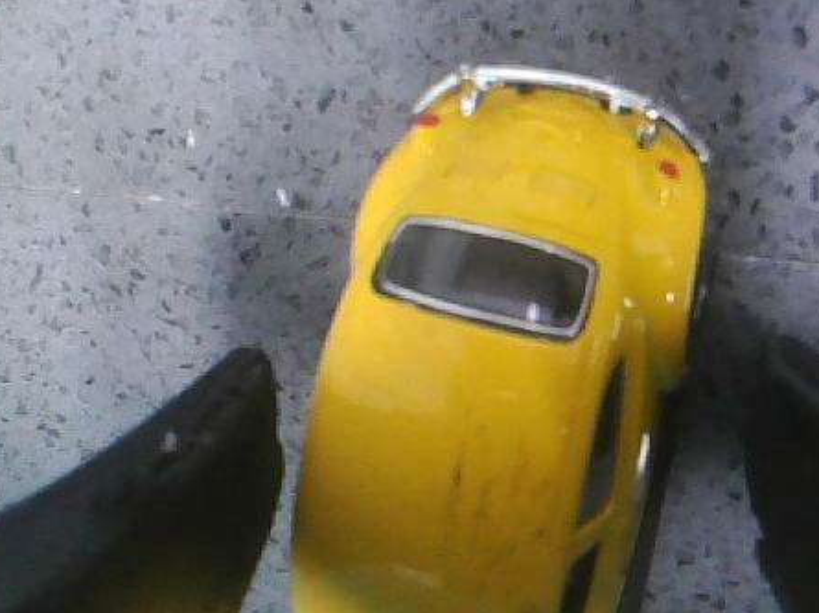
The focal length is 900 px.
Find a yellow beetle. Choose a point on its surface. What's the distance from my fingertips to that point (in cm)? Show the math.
Where the fingertips would meet: at (504, 453), depth ≈ 11.6 cm
Yellow beetle: at (503, 352), depth ≈ 9.4 cm
Forward = object depth - fingertip depth = 9.4 - 11.6 = -2.2 cm
Right of the fingertips ≈ 0.0 cm
Down from the fingertips ≈ -1.7 cm
Straight-line distance = √(forward² + right² + down²) = √((-2.2)² + 0.0² + (-1.7)²) = 2.8 cm
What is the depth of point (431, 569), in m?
0.095
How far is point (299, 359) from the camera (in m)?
0.148
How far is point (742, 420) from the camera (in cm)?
12.0
